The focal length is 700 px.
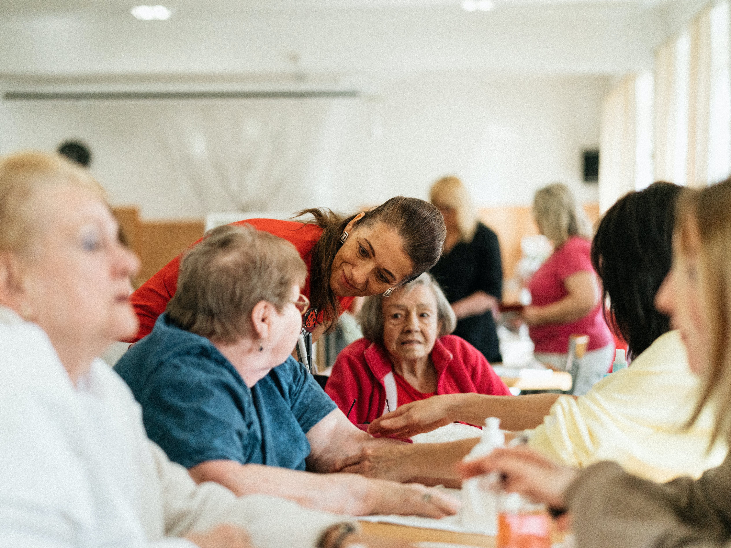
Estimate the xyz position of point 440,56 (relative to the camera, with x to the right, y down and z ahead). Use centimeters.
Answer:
(68, -198, 635)

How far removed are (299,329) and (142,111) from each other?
763 centimetres

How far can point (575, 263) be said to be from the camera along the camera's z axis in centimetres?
399

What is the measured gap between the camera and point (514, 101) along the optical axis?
337 inches

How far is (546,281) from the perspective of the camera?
416 cm

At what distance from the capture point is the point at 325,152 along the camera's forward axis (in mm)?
8184

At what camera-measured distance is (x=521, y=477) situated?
41.1 inches

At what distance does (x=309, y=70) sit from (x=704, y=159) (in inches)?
136

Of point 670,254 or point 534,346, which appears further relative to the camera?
point 534,346

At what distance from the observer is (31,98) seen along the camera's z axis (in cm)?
765

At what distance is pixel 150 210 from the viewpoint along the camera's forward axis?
8511 mm

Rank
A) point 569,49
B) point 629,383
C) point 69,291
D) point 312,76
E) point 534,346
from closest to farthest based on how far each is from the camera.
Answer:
point 69,291 → point 629,383 → point 534,346 → point 569,49 → point 312,76

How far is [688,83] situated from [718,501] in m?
5.16

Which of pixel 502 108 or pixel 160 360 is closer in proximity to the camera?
pixel 160 360

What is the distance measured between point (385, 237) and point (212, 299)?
0.84 meters

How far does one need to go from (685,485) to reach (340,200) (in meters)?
7.38

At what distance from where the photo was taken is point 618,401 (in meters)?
1.43

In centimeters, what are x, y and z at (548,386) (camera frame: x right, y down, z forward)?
(83, 51, 318)

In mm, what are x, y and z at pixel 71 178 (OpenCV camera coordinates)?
(-423, -138, 1003)

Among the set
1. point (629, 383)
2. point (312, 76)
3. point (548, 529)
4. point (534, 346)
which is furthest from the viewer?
point (312, 76)

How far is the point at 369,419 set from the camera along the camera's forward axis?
2.50 metres

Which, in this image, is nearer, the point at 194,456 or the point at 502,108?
the point at 194,456

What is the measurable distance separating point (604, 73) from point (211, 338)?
6.34 metres
